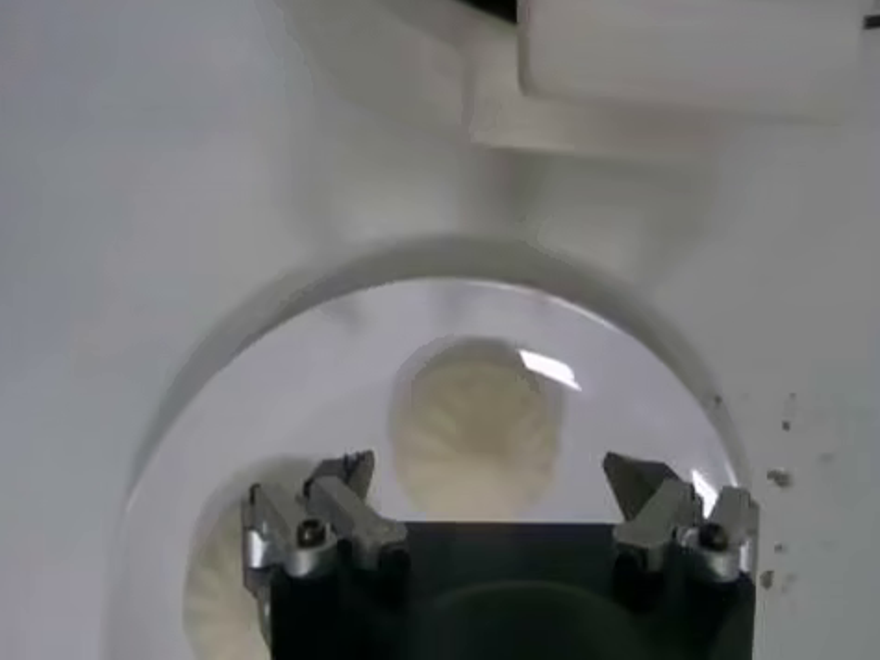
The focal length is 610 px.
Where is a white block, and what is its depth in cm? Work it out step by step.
Position in the image: (686, 43)
Opposite edges: (519, 50), (860, 50)
Span in the image = 860 - 519 = 341 px
True span ~ 7.6 cm
Depth = focal length * true span / span in the image = 610 * 7.6 / 341 = 13.6 cm
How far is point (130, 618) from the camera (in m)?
0.27
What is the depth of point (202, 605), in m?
0.27
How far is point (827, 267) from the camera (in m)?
0.34
